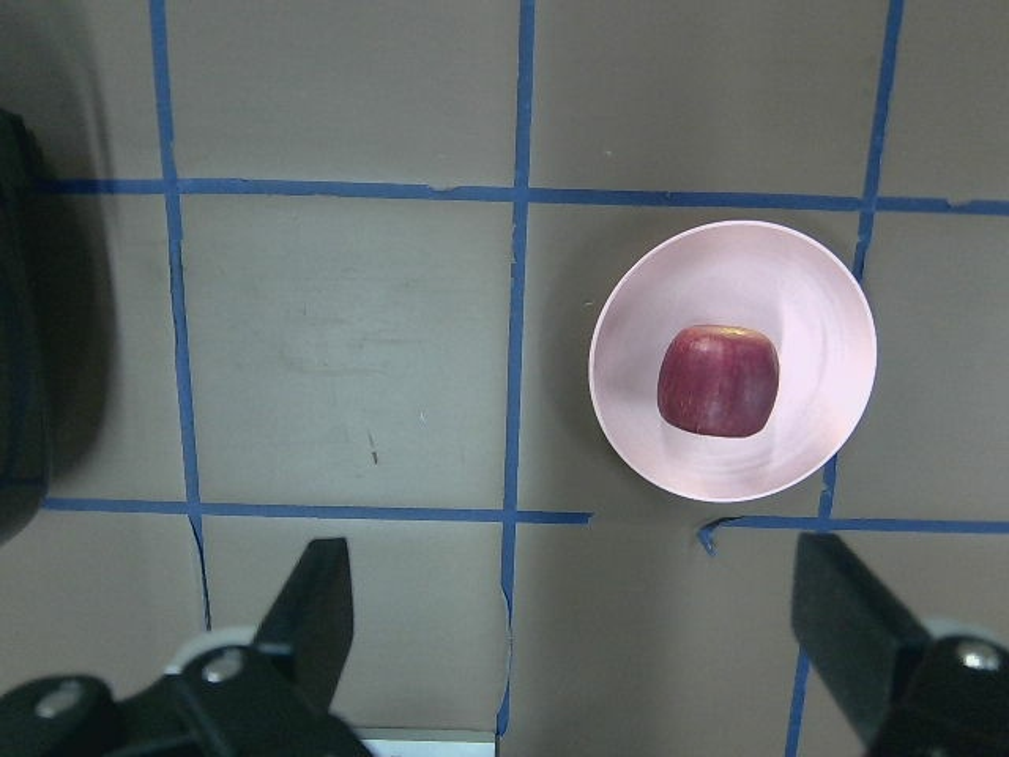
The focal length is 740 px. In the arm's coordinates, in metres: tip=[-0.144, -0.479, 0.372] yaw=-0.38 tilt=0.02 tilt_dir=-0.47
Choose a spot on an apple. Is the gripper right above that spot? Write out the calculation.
Apple: at (719, 369)
Going straight down, the gripper lands at: (533, 323)
Offset right in the image ≈ 0.112 m
Offset up in the image ≈ -0.022 m
Image right, in the arm's axes = (cos(yaw), sin(yaw)) = (cos(-0.38), sin(-0.38)) = (0.929, -0.371)
Image up, in the arm's axes = (-sin(yaw), cos(yaw)) = (0.371, 0.929)
Move = offset right × image right + offset up × image up = 0.112 × (0.929, -0.371) + (-0.022) × (0.371, 0.929) = (0.096, -0.062) m
Target = tip + move = (-0.144, -0.479) + (0.096, -0.062) = (-0.048, -0.541) m
Distance to move = √(0.096² + (-0.062)²) = 0.114 m
Lined up (within 0.02 m)? 0.114 ≥ 0.02, so no
